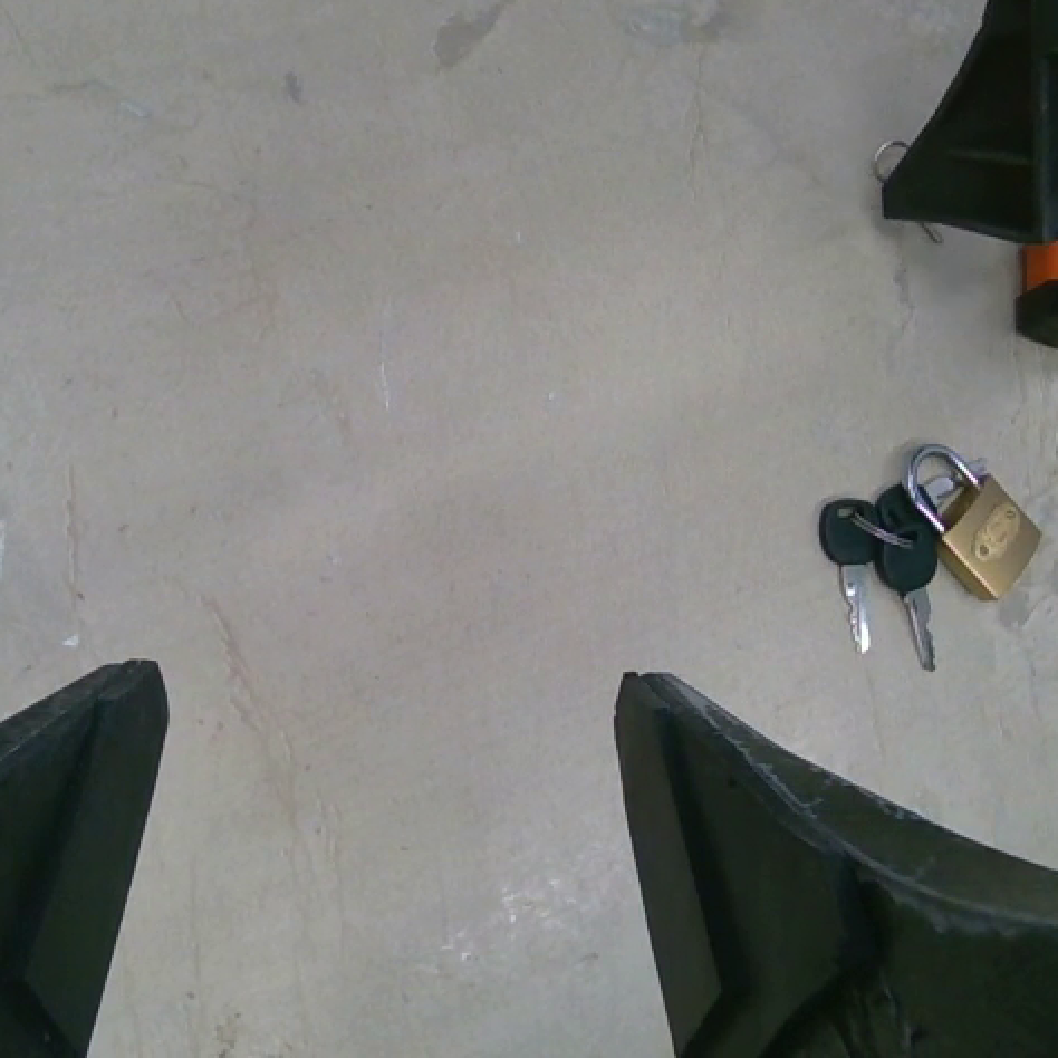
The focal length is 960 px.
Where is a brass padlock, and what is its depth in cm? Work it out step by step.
Location: (985, 550)
Endpoints: (909, 461), (1021, 574)
Size in the image = √((1021 - 909)² + (574 - 461)²) = 159 px
Real size ≈ 5.8 cm
Depth = focal length · real size / size in the image = 960 · 5.8 / 159 = 35.0 cm
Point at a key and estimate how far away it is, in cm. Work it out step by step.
Location: (847, 545)
Endpoints: (849, 501), (849, 621)
Size in the image = 621 - 501 = 120 px
Real size ≈ 4.3 cm
Depth = focal length · real size / size in the image = 960 · 4.3 / 120 = 34.4 cm
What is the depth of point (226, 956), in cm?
28.8
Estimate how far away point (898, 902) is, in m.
0.063
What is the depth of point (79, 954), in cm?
11.4
